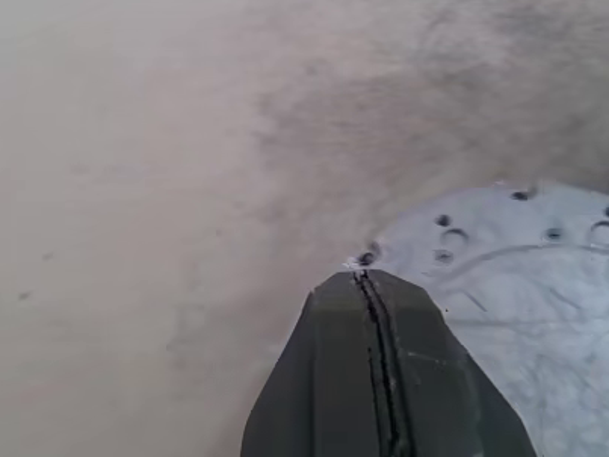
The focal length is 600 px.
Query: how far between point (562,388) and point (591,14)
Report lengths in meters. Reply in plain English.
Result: distance from point (562,388) to point (591,14) is roughly 0.14 metres
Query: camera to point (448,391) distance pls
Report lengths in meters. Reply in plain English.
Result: The camera sees point (448,391) at a depth of 0.06 metres.
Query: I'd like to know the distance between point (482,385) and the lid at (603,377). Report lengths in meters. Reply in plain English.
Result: The distance separating point (482,385) and the lid at (603,377) is roughly 0.03 metres.
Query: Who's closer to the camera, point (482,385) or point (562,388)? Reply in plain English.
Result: Comparing how far point (482,385) and point (562,388) are from the camera, the nearer is point (482,385).
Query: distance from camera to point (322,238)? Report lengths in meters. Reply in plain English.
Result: As far as I can tell, point (322,238) is 0.14 metres from the camera.
